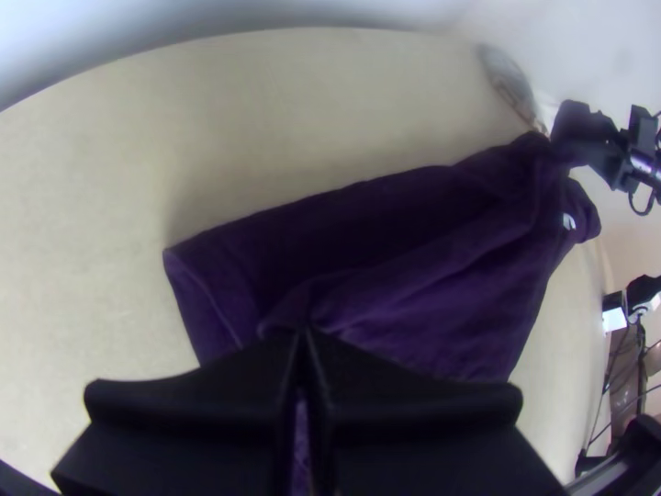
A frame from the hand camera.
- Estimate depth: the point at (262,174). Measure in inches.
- 7.5 inches
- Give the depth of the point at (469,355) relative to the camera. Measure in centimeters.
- 19.8 centimeters
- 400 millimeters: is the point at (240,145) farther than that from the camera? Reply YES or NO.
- NO
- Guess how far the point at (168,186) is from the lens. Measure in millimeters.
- 158 millimeters
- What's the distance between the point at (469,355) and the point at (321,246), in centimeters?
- 13.1 centimeters
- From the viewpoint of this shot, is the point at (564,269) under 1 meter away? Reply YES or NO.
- YES
